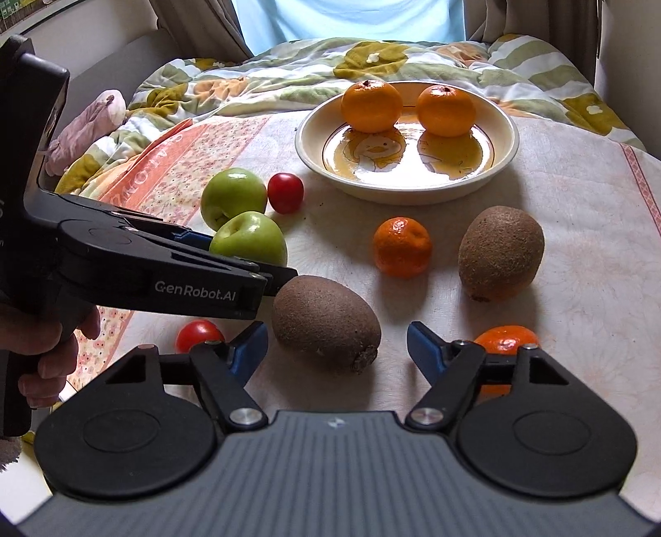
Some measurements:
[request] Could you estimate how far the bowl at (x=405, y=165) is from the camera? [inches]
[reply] 10.2
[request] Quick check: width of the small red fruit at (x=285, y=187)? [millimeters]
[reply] 29
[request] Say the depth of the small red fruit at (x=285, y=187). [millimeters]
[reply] 243
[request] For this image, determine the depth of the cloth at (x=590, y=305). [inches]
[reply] 5.9
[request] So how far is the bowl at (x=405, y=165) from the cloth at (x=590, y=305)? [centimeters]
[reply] 19.0
